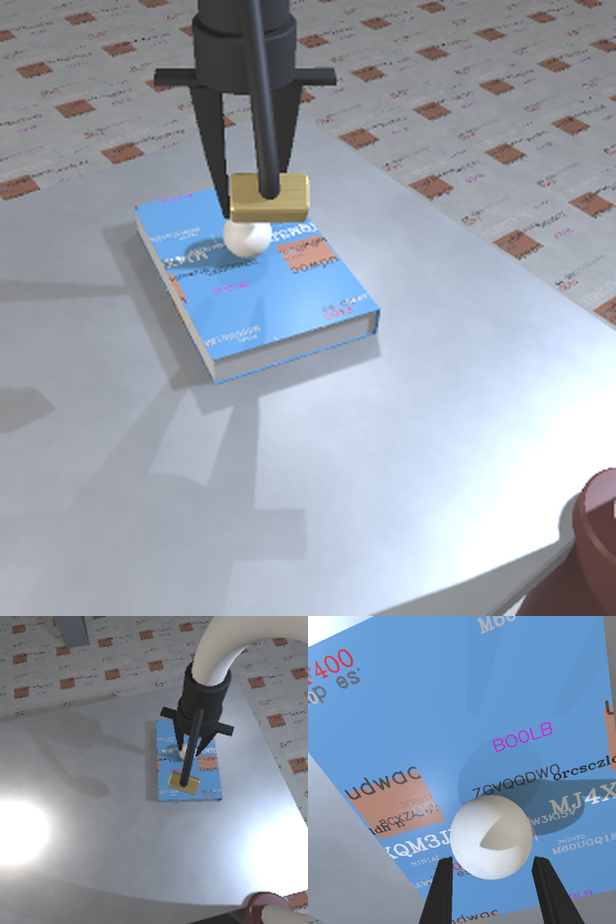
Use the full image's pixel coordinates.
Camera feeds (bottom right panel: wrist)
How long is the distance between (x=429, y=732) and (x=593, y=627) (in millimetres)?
84

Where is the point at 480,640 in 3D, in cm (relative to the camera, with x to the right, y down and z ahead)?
(0.7, -5.4, 11.9)

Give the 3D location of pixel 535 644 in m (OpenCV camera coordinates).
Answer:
(0.030, -0.052, 0.119)

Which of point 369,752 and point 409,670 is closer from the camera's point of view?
point 409,670

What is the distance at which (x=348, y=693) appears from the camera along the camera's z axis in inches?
5.18

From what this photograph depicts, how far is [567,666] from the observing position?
0.406 ft

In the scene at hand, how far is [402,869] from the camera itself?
7.80 inches

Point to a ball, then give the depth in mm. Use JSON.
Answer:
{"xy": [491, 837], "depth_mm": 129}

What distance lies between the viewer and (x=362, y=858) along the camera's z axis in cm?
23.6

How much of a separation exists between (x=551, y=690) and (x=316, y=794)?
16.7 centimetres

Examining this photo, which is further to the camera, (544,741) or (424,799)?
(424,799)

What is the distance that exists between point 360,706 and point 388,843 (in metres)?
0.091

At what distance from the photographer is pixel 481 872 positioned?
134mm

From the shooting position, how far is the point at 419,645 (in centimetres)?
12.0

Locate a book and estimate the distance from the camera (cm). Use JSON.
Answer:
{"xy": [466, 737], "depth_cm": 14.3}

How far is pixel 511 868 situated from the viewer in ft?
0.440

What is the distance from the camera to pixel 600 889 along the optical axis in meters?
0.208

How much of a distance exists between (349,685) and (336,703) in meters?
0.012
